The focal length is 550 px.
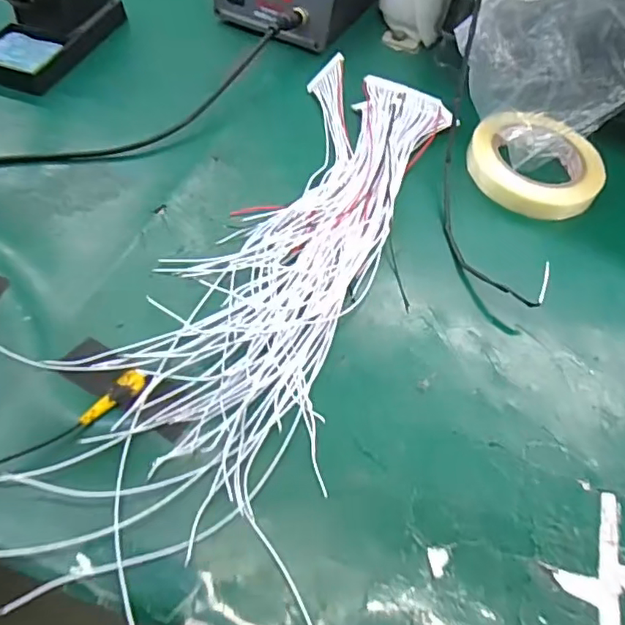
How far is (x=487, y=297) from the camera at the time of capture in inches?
16.19

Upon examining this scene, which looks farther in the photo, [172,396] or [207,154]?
[207,154]

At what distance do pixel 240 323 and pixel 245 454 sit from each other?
0.086 metres

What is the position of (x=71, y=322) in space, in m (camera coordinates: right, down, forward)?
(-0.156, 0.006, 0.368)

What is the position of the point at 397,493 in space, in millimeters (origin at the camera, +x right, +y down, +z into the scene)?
(49, 104, 321)

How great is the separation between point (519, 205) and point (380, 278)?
0.154 metres

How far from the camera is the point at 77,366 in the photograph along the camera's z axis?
346 mm

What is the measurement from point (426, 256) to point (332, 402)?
0.145m

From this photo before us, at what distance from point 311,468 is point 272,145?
28.4 cm

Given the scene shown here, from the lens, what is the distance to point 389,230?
42.3 cm

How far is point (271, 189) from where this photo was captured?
0.447 m

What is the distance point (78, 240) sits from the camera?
409 mm

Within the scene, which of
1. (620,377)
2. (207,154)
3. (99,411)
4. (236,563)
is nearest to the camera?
(236,563)

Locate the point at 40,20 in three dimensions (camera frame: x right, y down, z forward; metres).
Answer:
(-0.246, -0.264, 0.505)

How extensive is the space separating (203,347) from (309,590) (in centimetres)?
15.4

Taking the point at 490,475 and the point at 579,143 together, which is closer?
the point at 490,475

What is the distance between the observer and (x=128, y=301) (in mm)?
377

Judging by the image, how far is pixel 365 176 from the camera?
445 mm

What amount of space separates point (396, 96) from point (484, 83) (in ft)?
0.261

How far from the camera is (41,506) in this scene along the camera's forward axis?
0.306 m

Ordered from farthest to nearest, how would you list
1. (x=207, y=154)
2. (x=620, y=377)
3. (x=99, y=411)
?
1. (x=207, y=154)
2. (x=620, y=377)
3. (x=99, y=411)

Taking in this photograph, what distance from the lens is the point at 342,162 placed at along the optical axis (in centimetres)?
46.4

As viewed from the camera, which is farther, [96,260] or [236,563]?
[96,260]
